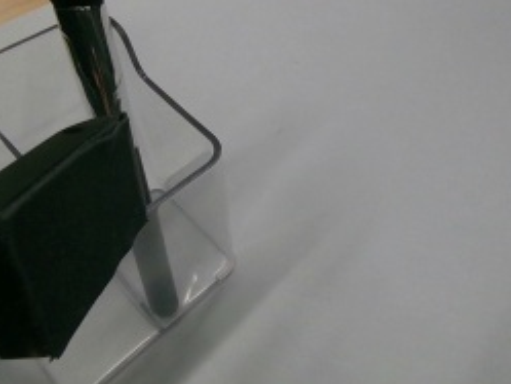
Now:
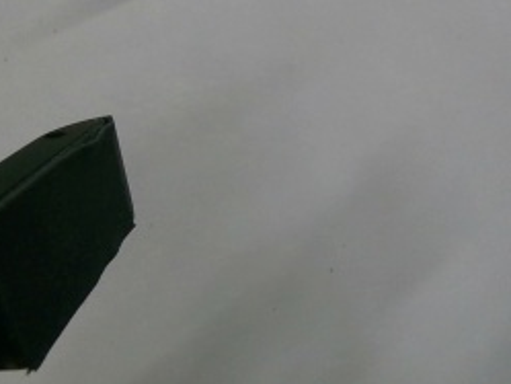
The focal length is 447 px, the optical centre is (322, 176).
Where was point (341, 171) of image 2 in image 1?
out of view
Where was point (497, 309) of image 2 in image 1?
out of view
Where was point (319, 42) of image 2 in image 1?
out of view
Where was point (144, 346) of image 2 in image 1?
out of view
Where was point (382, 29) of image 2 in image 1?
out of view
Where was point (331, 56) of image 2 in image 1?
out of view
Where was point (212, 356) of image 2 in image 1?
out of view
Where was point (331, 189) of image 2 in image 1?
out of view
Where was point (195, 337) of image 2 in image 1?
out of view
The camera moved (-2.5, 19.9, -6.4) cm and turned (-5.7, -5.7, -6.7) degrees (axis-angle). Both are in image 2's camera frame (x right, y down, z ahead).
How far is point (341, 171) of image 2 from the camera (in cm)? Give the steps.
Same point in image 1: out of view, so can't triangulate
Depth ≈ 18.1 cm
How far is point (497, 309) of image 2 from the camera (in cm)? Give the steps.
Same point in image 1: out of view, so can't triangulate
Depth ≈ 16.0 cm
